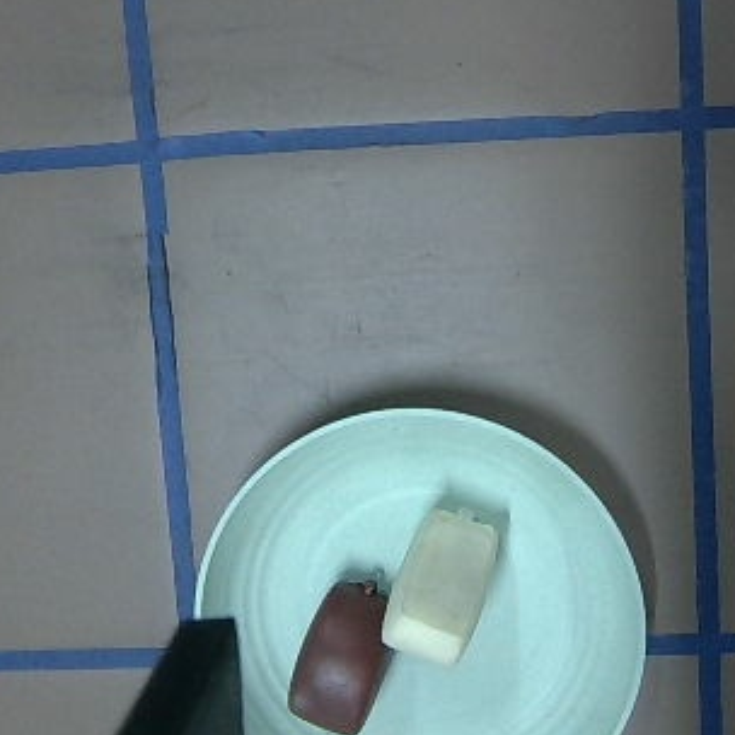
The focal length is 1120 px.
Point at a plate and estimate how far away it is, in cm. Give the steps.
Pixel: (494, 733)
Edge pixels: (199, 614), (644, 614)
Apparent span = 644 − 199 = 445 px
Actual span ≈ 19.8 cm
Distance from the camera = focal length × actual span / apparent span = 1120 × 19.8 / 445 = 49.8 cm
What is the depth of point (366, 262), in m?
0.50
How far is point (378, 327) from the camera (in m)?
0.51
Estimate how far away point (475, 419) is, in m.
0.48
